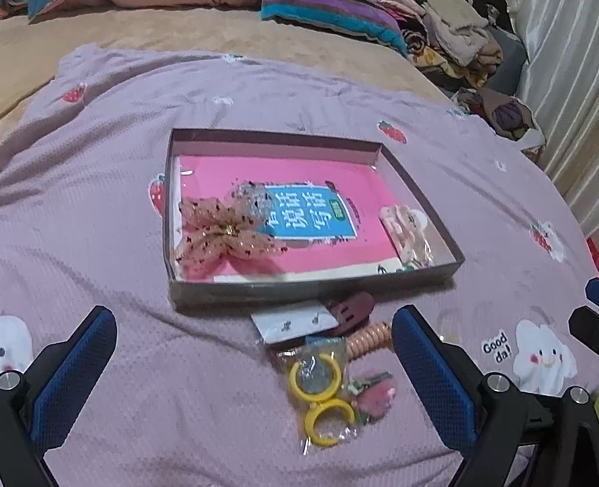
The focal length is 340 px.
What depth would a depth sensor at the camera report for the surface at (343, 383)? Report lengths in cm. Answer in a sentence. The depth is 23.3 cm.
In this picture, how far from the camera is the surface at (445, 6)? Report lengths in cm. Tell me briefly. 149.8 cm or so.
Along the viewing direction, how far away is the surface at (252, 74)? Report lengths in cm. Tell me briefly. 60.1 cm from the camera.
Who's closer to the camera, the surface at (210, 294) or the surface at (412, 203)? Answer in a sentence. The surface at (210, 294) is in front.
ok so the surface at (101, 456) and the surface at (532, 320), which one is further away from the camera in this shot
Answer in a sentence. The surface at (532, 320), it's more distant.
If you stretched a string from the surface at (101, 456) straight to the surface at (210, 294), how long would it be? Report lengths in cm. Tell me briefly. Looks like 15.2 cm.
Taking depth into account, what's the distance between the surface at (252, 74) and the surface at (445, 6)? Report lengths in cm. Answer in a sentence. I get 167.9 cm.
